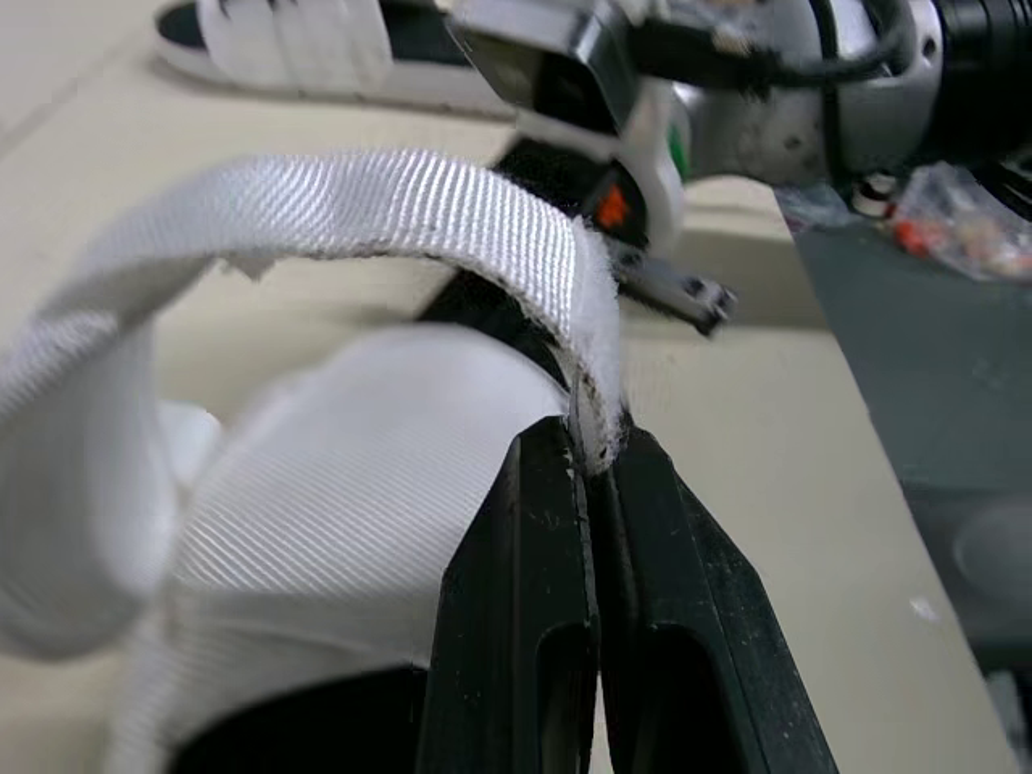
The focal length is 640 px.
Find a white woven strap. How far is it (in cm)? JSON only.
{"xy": [316, 47], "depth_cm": 34.2}
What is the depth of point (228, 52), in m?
0.346
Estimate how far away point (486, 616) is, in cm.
6.1
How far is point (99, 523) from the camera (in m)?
0.089
